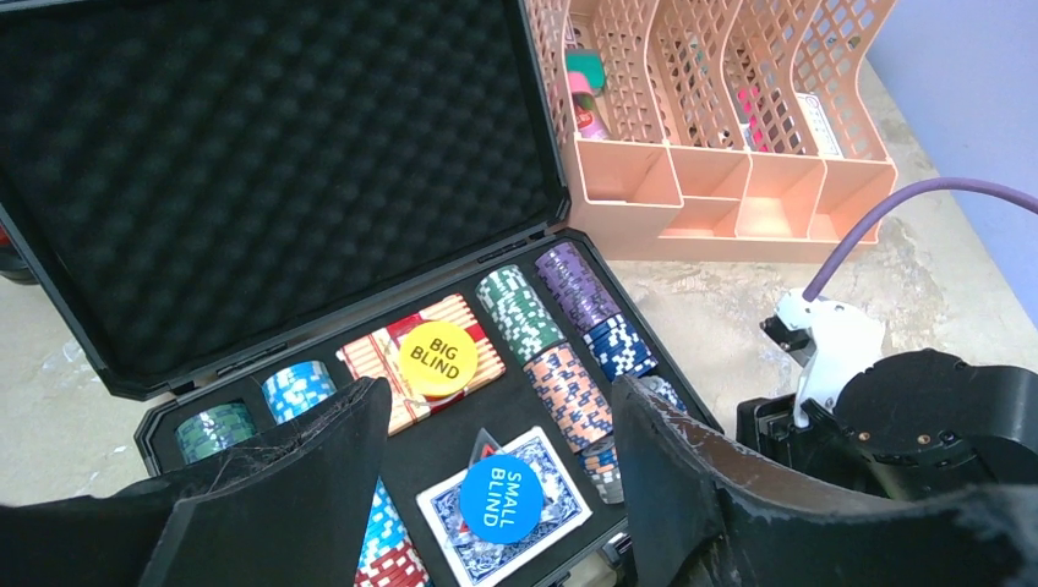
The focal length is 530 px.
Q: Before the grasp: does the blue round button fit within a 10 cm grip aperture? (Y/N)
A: Y
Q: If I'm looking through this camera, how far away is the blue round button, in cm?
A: 30.9 cm
